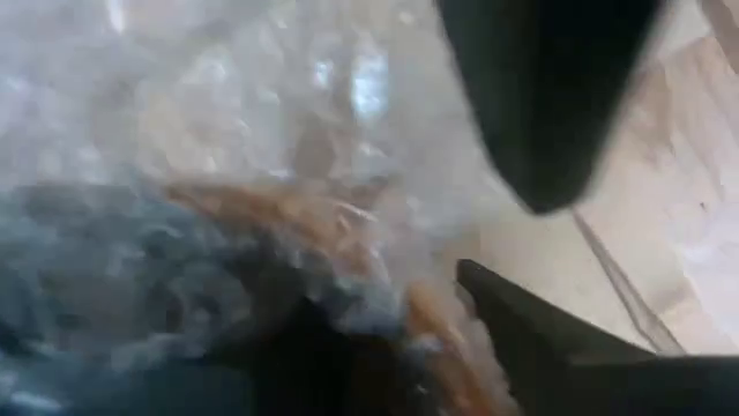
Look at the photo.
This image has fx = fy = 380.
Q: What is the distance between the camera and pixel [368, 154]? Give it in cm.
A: 13.7 cm
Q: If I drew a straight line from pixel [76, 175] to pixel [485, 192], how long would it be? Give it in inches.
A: 5.9 in
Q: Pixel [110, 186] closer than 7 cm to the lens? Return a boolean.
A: False
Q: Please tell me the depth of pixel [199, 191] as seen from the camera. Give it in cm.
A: 13.7 cm
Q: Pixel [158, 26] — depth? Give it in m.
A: 0.133 m
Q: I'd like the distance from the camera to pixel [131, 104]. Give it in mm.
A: 136 mm
